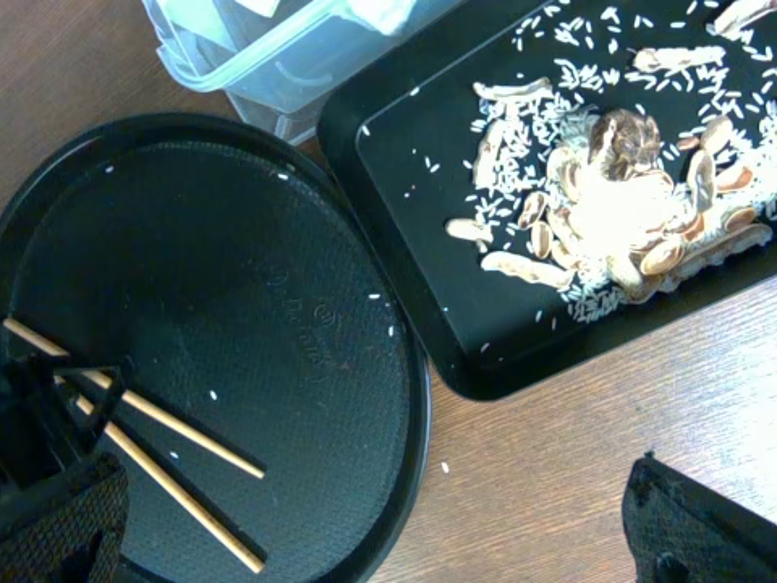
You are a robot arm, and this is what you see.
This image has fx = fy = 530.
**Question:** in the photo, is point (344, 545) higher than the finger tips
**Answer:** no

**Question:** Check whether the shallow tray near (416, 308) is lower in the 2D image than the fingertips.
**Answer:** no

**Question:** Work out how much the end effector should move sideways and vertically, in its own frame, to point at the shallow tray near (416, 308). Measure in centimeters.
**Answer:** 2.4 cm to the right / 6.5 cm down

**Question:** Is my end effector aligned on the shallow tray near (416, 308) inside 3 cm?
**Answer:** no

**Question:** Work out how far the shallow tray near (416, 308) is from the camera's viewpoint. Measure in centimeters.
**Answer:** 30.5 cm

